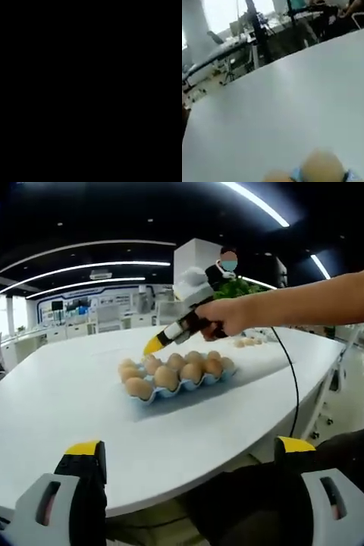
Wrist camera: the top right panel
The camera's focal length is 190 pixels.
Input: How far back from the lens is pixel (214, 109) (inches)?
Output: 21.1 in
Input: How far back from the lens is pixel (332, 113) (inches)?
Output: 12.0 in
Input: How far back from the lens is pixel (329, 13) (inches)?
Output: 93.7 in
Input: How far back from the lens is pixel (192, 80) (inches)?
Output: 174.3 in
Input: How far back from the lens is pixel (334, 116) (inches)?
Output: 11.6 in
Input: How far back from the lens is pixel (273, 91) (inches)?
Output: 18.8 in
